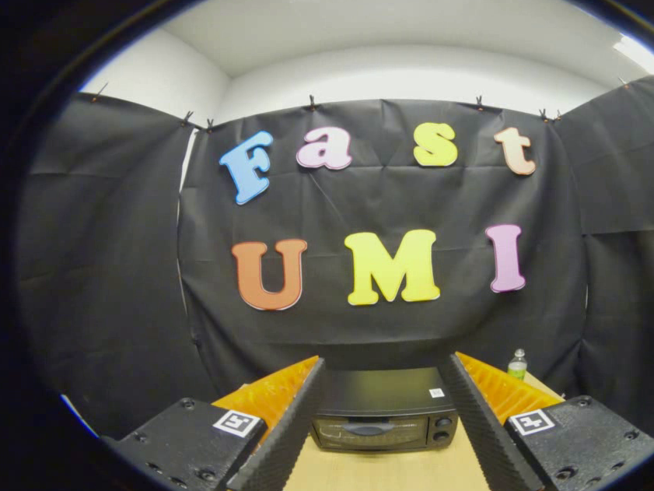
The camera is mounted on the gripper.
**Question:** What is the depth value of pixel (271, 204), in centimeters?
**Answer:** Approx. 104.6 centimetres

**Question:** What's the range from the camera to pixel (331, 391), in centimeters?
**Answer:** Approx. 51.7 centimetres

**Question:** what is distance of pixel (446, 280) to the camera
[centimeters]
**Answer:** Approx. 86.9 centimetres

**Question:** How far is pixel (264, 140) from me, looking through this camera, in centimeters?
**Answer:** Approx. 112.1 centimetres

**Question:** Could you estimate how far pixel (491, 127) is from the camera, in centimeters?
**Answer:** Approx. 95.4 centimetres

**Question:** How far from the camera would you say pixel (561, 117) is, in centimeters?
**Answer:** Approx. 77.6 centimetres

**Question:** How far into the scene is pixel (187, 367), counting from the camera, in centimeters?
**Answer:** Approx. 89.7 centimetres

